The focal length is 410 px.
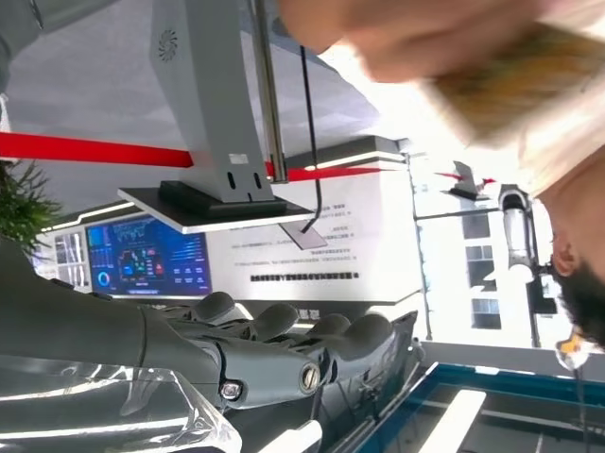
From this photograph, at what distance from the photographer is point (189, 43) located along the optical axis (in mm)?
1041

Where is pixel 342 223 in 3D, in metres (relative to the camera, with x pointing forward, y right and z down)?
(5.376, 0.508, -0.042)

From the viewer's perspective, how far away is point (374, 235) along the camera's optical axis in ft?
17.077

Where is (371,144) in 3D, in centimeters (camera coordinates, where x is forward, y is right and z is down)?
(509.6, 82.5, -100.1)

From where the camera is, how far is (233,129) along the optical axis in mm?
1095

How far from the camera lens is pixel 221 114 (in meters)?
1.076

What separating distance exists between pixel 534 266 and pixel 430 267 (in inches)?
168.51

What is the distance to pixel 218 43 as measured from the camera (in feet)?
3.638

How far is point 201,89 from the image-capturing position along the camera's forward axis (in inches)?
41.15

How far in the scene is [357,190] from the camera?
5.254 meters

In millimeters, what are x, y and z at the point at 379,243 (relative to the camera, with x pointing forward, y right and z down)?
(5181, 945, 207)

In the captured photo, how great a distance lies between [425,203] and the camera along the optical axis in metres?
5.828

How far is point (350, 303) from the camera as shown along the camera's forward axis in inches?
213.77
